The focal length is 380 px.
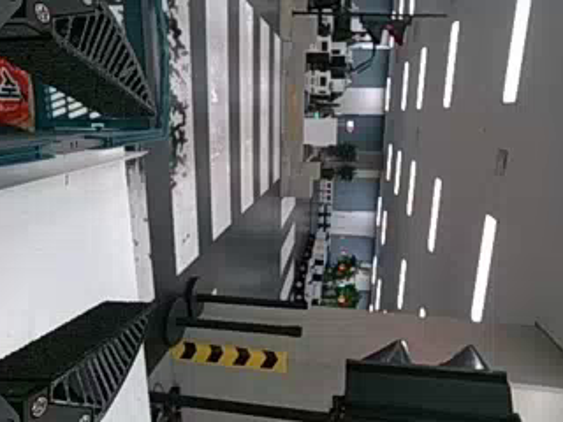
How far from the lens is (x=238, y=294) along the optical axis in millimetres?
4335

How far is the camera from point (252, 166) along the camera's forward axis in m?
4.61

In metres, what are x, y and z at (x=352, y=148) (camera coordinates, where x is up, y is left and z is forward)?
(2.174, -2.481, 13.223)

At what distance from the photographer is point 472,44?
4.88 m

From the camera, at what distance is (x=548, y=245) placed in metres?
2.87

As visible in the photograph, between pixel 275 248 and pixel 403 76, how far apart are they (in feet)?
21.31

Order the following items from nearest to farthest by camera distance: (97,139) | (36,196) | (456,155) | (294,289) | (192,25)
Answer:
(97,139) → (36,196) → (192,25) → (456,155) → (294,289)

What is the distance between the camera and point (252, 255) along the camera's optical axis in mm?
4877

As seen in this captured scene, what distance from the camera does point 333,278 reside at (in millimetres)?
10762

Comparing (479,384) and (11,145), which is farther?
(479,384)

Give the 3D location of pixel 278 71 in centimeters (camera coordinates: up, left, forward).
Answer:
(219.4, 3.9, 596.1)

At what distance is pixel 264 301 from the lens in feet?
9.57

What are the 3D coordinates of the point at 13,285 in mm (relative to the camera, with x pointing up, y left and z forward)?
(-85, 305, 436)

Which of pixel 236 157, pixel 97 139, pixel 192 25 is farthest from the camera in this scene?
pixel 236 157

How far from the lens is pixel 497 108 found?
3.99 meters

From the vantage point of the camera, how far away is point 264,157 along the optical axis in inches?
210.23

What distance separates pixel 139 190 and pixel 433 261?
5342mm

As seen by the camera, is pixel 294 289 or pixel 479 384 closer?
pixel 479 384

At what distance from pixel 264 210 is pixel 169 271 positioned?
120.27 inches

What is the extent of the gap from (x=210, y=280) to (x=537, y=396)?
249.2 centimetres

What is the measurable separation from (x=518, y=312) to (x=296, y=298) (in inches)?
251.50

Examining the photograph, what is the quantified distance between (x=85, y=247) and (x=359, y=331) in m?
2.65

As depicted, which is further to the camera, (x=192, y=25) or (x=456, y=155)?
(x=456, y=155)
